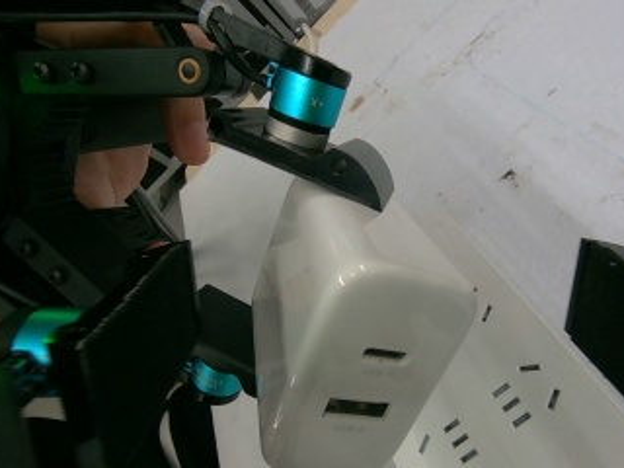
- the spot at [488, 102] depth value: 27 cm
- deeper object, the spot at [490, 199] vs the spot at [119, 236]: the spot at [490, 199]
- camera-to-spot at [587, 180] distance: 20 cm
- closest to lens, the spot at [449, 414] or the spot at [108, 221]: the spot at [108, 221]
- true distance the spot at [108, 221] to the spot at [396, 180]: 21 cm
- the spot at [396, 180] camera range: 29 cm
